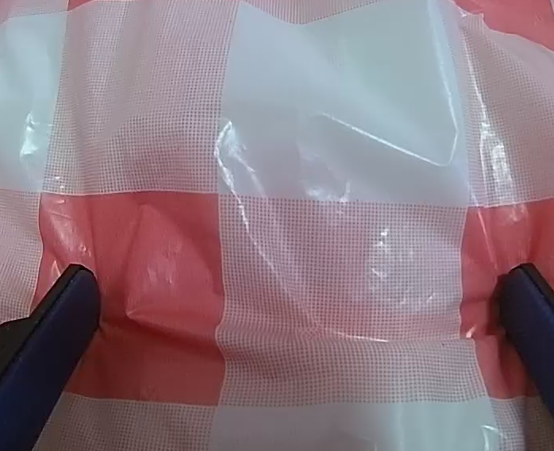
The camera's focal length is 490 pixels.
The point at (281, 127) lies at roughly 110mm from the camera.
Looking through the camera, the point at (132, 429) is about 91mm away.
From the viewpoint of this photo, the point at (169, 252) is 105mm away.
The Euclidean distance from the point at (352, 344) to the point at (318, 89) measures 59mm.
Measured from the camera, the point at (225, 87) is 113mm away.
The actual distance between the point at (225, 87) and the point at (281, 127) is close to 17mm.
The point at (340, 316) lies at a distance from the point at (169, 252) of about 38mm.
